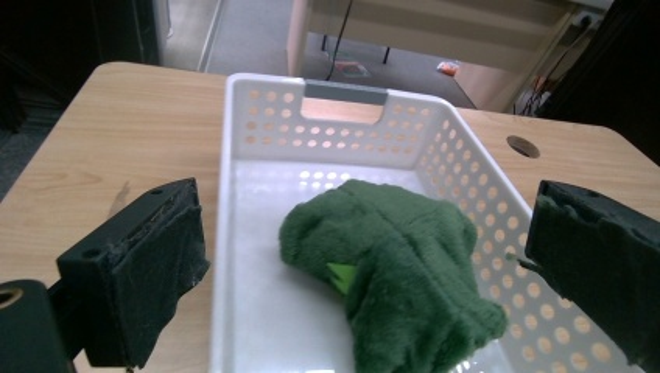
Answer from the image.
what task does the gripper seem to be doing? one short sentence It seems to be picking up or placing a soft green item in a white basket.
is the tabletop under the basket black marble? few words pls No, it's light wood-look.
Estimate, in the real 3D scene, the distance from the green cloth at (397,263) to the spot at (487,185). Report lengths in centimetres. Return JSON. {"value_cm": 12.7}
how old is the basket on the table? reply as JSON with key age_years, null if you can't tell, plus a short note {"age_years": null, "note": "can't tell the age from a photo"}
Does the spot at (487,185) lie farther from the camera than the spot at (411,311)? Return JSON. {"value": true}
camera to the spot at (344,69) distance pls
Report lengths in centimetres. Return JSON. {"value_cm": 203.0}
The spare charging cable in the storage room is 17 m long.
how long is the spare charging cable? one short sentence The spare charging cable is 17 m long.
